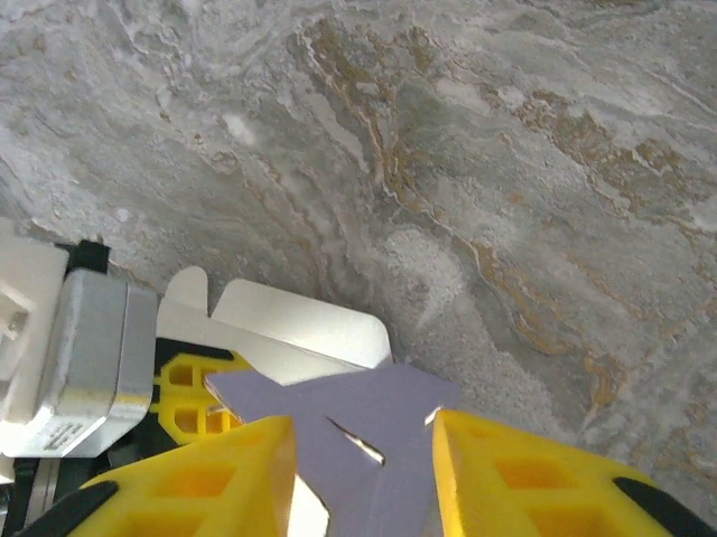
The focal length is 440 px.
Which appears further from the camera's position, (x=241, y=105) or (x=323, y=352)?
(x=241, y=105)

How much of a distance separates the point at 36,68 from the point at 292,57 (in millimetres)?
226

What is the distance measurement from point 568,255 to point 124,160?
12.85 inches

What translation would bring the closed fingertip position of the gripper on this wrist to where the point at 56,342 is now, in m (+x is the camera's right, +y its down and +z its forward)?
(-0.079, -0.016, 0.018)

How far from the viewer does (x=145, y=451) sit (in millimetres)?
158

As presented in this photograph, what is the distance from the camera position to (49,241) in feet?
1.15

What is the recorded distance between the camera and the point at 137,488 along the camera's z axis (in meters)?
0.06

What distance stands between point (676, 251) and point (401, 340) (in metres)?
0.17

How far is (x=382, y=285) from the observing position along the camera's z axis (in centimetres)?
29.0

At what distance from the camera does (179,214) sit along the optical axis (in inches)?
12.77

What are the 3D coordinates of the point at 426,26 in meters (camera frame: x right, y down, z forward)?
(0.044, -0.162, 0.289)

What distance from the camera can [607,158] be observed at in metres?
0.26

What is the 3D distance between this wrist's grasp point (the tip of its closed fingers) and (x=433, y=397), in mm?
165

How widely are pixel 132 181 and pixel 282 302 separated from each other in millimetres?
154

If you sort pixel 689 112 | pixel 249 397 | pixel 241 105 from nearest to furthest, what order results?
pixel 249 397 → pixel 689 112 → pixel 241 105

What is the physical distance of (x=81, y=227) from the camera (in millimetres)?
343

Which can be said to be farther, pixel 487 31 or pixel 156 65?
pixel 156 65

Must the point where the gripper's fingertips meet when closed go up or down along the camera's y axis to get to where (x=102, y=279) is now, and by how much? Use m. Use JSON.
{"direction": "up", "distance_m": 0.033}

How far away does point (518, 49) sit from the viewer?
0.28 metres

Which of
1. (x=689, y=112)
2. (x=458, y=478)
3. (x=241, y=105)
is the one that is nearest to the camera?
(x=458, y=478)

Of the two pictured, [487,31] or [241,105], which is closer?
[487,31]

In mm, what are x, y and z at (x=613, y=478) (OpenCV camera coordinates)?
(37, 31, 63)

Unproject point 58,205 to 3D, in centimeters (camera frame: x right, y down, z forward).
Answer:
(-24.2, -5.1, 34.9)

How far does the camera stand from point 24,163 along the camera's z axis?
358mm

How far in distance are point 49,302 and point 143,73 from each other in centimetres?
28.6

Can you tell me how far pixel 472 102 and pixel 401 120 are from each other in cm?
4.6

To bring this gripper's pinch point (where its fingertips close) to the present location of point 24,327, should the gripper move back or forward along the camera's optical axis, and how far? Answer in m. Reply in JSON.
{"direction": "forward", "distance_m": 0.019}
